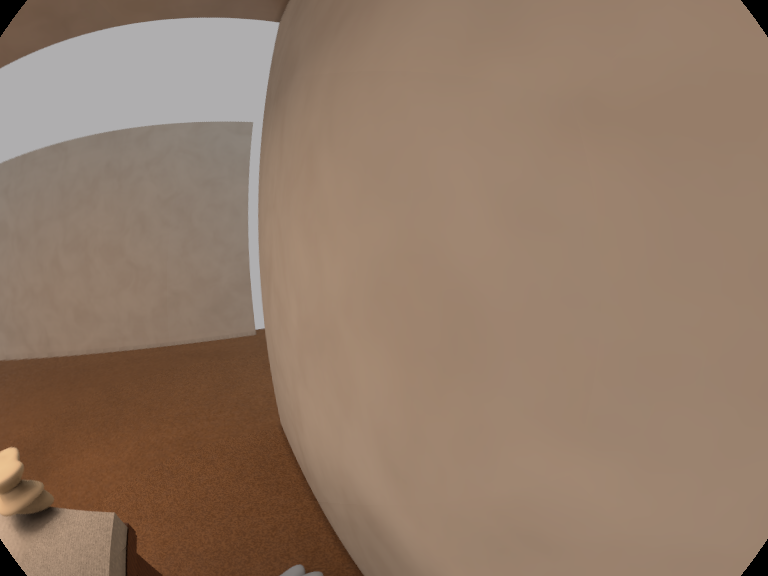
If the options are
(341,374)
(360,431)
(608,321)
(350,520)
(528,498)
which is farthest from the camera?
(350,520)

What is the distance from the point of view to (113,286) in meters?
2.260

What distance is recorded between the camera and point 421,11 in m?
0.206

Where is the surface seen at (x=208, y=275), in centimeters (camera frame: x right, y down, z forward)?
(-219.2, -15.6, 297.4)

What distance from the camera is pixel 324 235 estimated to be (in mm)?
502

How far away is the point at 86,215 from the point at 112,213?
1.405 ft

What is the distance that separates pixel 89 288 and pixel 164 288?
116.3cm

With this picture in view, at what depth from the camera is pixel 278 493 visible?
1.113 m

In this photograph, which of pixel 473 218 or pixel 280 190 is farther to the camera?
pixel 280 190

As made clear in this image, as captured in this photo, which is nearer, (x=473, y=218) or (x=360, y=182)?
(x=473, y=218)

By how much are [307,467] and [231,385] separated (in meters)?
1.463

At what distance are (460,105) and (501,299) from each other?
0.170 metres

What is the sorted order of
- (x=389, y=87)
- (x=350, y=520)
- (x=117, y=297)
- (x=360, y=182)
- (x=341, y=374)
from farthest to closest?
(x=117, y=297) > (x=350, y=520) > (x=341, y=374) > (x=360, y=182) > (x=389, y=87)

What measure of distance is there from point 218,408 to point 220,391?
0.895ft

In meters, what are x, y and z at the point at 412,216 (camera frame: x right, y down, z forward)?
(0.029, -0.074, 0.277)

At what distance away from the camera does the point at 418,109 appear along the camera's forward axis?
245 mm

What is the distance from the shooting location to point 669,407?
0.280ft

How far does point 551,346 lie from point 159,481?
1.947 m

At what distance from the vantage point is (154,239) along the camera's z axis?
2509mm

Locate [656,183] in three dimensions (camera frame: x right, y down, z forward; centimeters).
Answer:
(14.7, -5.6, 8.9)

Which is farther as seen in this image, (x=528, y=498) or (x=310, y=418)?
(x=310, y=418)

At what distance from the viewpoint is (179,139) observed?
2416 mm

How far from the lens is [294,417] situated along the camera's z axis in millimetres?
1099
